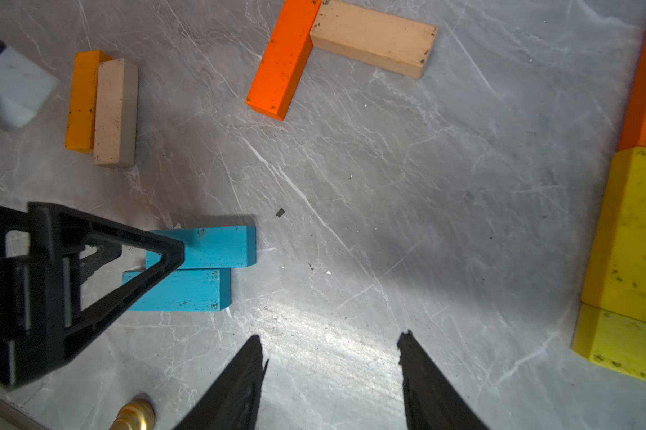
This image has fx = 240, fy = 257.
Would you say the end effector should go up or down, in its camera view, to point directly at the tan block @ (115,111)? up
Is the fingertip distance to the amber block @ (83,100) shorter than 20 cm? Nope
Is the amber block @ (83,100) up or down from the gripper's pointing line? up
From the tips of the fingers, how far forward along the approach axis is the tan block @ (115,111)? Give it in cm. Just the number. 16.3
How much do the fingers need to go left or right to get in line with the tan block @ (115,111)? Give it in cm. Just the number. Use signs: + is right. -19.3
